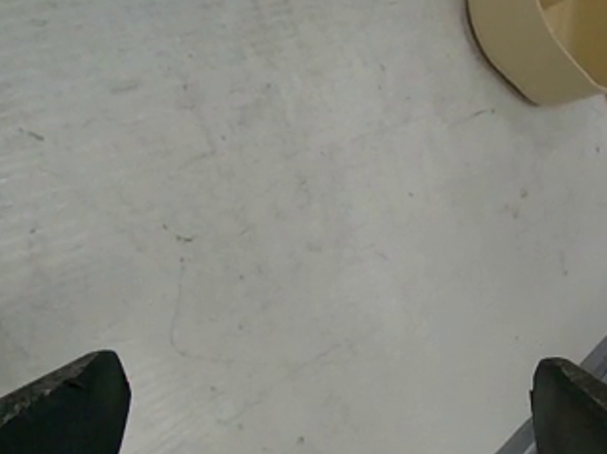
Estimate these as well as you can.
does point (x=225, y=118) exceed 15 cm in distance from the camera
yes
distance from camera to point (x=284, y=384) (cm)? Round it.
Point (x=284, y=384) sits about 28 cm away.
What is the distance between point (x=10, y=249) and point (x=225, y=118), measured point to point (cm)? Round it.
Roughly 9 cm in a straight line.
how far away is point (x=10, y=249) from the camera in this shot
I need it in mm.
Approximately 219 mm.
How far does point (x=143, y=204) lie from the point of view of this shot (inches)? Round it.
10 in from the camera.
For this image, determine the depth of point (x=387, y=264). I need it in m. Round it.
0.32 m, roughly.
